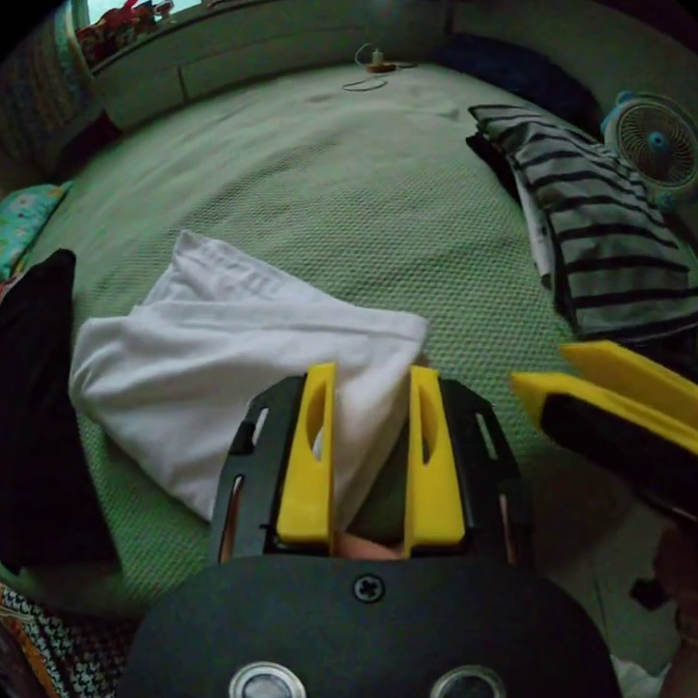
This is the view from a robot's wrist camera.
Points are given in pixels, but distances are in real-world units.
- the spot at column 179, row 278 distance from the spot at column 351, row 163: 28.0 cm
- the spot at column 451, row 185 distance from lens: 32.7 cm
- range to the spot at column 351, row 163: 35.3 cm
